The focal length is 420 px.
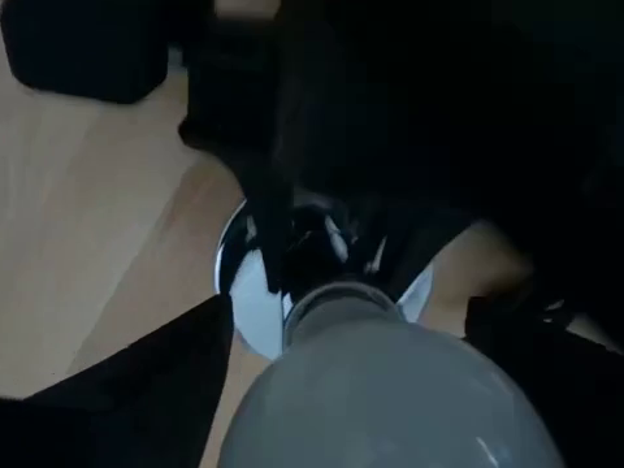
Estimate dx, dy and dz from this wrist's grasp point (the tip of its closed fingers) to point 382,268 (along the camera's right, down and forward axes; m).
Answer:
(0.016, -0.007, 0.038)

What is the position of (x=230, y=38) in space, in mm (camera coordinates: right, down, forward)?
(-21, -49, 106)

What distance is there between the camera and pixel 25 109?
0.561ft

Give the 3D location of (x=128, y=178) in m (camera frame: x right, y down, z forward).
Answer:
(-0.080, -0.024, 0.182)

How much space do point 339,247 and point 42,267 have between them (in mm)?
132

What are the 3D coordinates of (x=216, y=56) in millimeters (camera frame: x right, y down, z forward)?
(-23, -43, 101)

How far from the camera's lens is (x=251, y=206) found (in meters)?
0.13

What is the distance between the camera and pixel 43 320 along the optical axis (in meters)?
0.19

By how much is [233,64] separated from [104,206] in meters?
0.11

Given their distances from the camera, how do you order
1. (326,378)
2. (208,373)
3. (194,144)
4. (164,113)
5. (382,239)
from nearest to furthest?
1. (326,378)
2. (208,373)
3. (194,144)
4. (382,239)
5. (164,113)

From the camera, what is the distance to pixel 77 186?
18.0cm

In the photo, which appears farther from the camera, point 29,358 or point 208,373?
point 29,358

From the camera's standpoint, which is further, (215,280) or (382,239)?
(215,280)

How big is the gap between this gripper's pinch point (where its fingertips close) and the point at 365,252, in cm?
4.6

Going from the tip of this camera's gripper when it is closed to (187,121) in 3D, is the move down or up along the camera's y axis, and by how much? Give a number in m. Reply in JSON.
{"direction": "up", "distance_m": 0.048}

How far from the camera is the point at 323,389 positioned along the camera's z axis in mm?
62

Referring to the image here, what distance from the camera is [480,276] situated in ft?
0.72

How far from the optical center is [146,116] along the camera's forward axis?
178mm

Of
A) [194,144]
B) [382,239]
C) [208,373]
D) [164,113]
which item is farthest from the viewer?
[164,113]

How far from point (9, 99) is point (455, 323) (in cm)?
23.0

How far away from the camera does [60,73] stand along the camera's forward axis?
0.307 feet

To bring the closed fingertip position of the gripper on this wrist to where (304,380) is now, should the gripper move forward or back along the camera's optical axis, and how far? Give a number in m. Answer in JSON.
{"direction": "back", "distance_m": 0.044}

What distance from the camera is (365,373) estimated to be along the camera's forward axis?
0.06 metres

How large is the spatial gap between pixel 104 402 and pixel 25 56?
0.263ft
